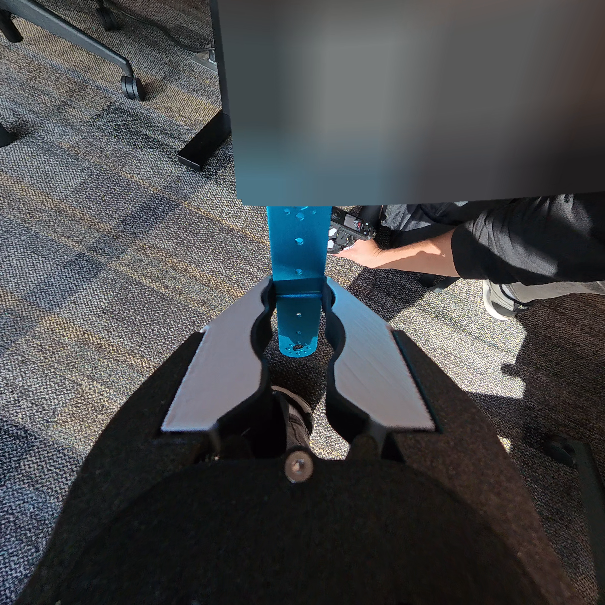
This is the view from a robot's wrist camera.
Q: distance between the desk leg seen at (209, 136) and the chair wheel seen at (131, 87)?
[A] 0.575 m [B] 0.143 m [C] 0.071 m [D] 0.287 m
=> [D] 0.287 m
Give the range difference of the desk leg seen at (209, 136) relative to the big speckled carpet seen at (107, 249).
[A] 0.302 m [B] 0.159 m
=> [B] 0.159 m
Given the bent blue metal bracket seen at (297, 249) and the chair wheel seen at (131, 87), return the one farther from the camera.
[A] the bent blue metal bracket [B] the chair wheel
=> [B] the chair wheel
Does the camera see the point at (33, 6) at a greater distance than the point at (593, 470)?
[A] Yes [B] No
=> [A] Yes
